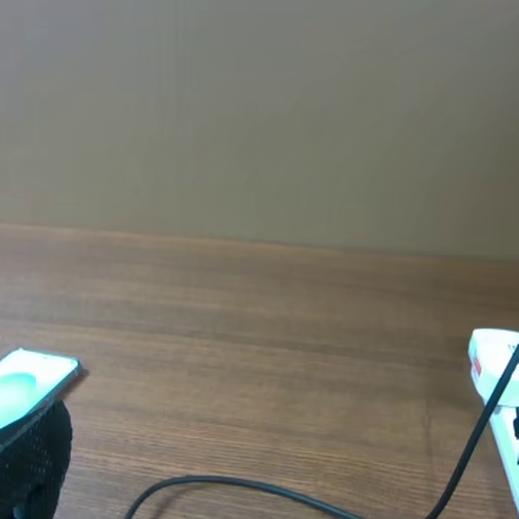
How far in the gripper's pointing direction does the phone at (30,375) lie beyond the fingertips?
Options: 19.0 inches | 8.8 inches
8.8 inches
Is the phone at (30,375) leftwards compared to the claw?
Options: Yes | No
Yes
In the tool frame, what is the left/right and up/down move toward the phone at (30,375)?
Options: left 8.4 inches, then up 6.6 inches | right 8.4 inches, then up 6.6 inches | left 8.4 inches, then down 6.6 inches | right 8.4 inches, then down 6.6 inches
left 8.4 inches, then down 6.6 inches
